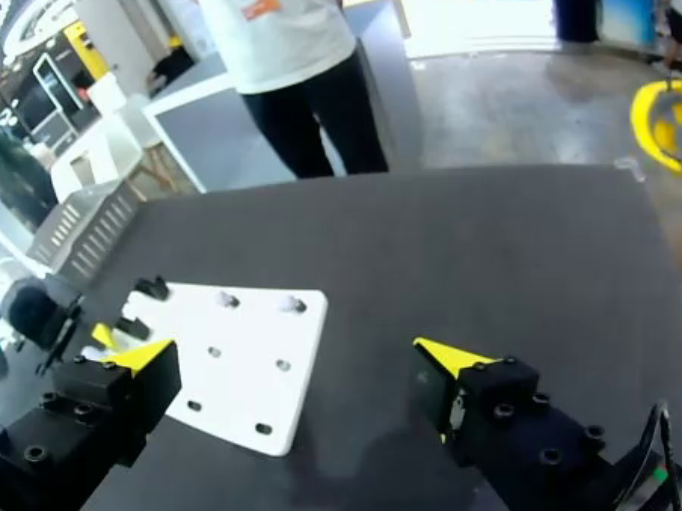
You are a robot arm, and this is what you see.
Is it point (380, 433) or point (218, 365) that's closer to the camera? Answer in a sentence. Between point (380, 433) and point (218, 365), the lens is nearest to point (380, 433).
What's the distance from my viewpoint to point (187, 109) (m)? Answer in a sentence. The estimated depth of point (187, 109) from the camera is 1.48 m.
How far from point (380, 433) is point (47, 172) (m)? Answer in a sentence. The estimated distance from point (380, 433) to point (47, 172) is 3.81 m.
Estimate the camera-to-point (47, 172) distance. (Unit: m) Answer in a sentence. The camera sees point (47, 172) at a depth of 2.21 m.
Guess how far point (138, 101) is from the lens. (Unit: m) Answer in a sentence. The depth of point (138, 101) is 1.90 m.
